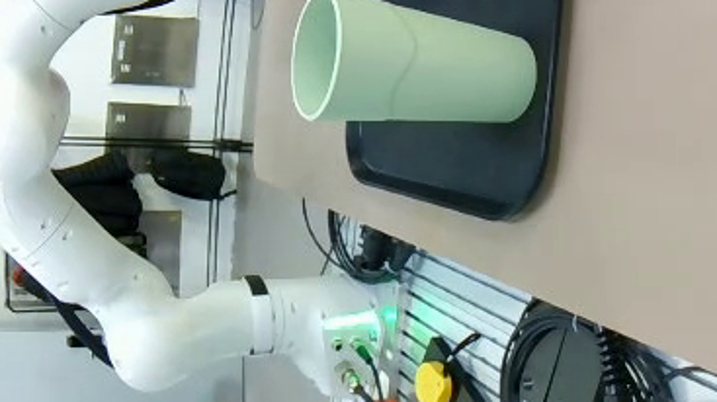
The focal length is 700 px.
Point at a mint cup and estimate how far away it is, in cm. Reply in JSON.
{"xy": [370, 59], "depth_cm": 42.0}
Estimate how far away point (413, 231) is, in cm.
65.8
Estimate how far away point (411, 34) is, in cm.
43.7
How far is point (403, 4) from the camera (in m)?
0.669
